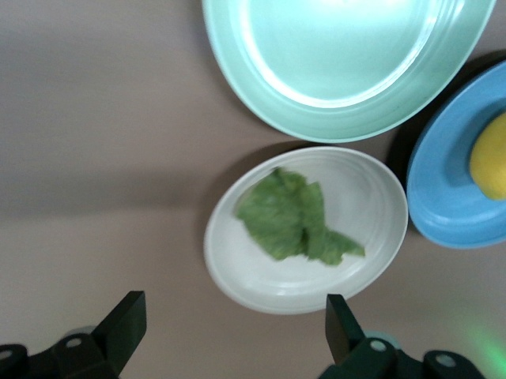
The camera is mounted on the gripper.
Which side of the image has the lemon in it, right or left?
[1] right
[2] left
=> 1
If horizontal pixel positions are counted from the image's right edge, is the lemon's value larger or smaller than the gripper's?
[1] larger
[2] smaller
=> 2
